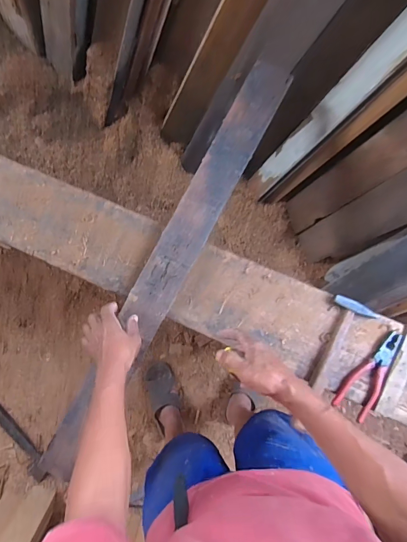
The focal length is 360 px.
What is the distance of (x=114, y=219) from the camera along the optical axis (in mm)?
765

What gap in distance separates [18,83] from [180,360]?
1106mm

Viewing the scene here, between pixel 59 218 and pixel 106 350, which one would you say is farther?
pixel 59 218

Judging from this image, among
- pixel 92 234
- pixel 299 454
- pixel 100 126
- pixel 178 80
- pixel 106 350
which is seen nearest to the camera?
pixel 106 350

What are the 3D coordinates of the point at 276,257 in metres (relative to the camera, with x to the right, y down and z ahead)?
(0.248, -0.046, 1.328)

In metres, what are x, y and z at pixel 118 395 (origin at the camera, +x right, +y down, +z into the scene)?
(-0.141, 0.201, 0.554)

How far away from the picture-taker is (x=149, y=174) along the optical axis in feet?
4.073

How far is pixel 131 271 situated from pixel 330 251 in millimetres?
761

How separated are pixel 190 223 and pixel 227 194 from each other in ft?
0.328

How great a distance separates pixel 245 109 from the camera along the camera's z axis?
0.780m

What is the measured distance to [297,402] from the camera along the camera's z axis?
1.700 feet

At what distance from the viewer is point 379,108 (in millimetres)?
831

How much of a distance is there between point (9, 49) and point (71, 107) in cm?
25.6

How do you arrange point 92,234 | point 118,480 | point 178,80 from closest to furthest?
point 118,480 < point 92,234 < point 178,80

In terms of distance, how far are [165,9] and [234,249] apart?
0.730m

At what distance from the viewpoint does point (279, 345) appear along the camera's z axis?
0.779 meters

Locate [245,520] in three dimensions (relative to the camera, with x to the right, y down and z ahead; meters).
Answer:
(0.042, 0.271, 0.387)

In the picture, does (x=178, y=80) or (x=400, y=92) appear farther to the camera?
(x=178, y=80)

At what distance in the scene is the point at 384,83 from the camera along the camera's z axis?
0.782 m

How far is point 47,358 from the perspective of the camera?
4.332 ft

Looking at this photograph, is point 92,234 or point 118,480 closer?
point 118,480

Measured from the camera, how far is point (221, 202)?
30.21 inches

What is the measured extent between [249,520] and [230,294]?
0.448 metres
